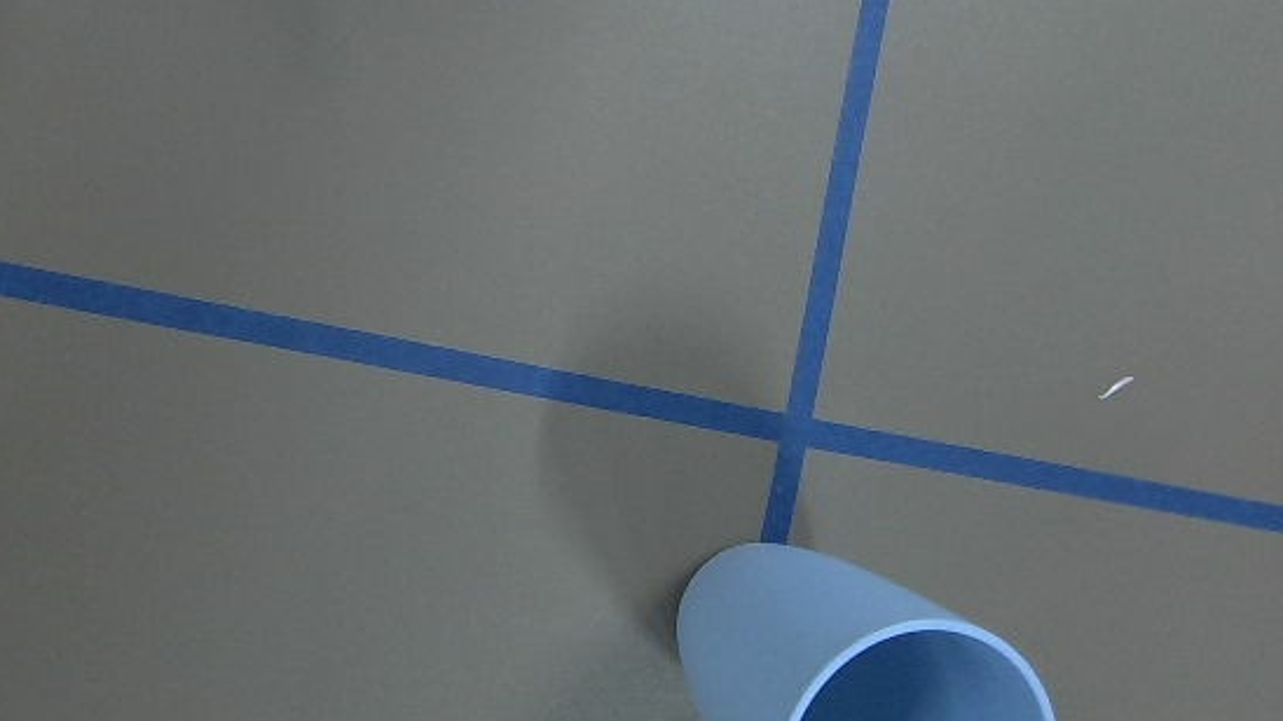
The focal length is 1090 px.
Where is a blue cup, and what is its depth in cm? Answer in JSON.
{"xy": [822, 670], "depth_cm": 26.1}
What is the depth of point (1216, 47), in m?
0.399
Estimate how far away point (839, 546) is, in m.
0.374
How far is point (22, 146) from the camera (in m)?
0.322
